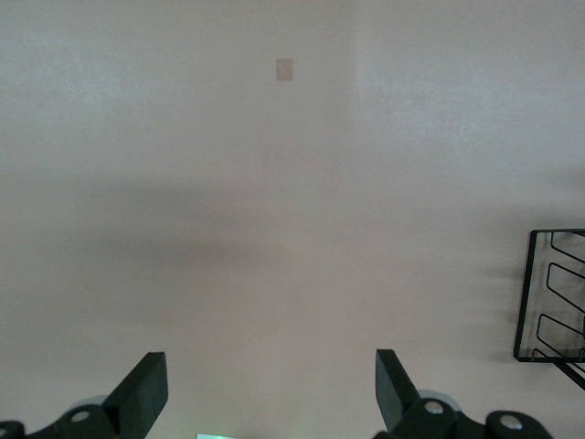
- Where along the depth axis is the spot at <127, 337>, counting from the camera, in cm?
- 60.4 cm.
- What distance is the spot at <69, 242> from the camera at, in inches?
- 22.4 in.
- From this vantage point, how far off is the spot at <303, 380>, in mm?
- 614 mm.
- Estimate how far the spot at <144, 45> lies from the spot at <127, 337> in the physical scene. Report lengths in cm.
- 46.8 cm.
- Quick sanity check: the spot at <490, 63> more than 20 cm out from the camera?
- Yes.
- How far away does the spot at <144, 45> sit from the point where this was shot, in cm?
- 49.9 cm.
